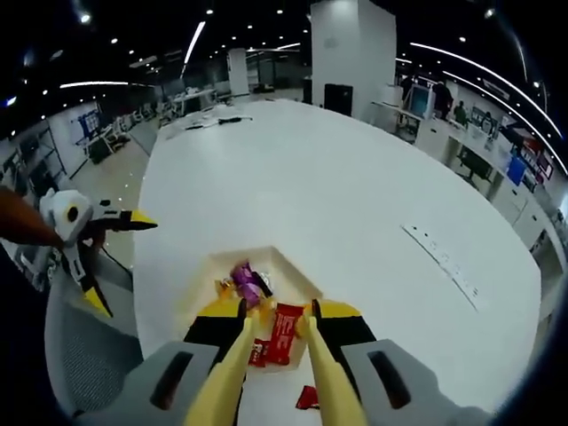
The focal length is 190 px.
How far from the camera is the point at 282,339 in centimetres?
19.9

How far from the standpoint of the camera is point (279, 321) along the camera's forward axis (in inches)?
8.28

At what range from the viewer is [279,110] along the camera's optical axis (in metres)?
1.146

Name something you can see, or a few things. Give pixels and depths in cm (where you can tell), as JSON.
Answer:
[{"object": "tray", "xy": [288, 258]}, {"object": "red packet", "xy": [285, 333], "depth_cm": 20.2}]

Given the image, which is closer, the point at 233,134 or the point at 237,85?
the point at 233,134

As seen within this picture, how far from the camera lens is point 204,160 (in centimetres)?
62.3

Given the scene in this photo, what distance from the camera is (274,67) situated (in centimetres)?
422.1

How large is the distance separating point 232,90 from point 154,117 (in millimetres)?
2584

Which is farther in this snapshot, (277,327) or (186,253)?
(186,253)

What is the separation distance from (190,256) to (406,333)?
41.0 centimetres

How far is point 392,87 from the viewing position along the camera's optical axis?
5.328 ft

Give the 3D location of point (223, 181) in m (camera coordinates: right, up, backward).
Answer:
(-0.163, 0.103, -0.509)

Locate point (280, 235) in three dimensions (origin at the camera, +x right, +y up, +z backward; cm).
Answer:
(0.0, -3.5, -36.3)

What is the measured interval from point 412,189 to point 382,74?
2.801 meters

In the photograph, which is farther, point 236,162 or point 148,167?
point 148,167

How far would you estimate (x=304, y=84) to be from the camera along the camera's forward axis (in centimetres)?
284.9

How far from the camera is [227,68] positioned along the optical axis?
426.3 centimetres

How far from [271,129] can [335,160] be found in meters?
0.413
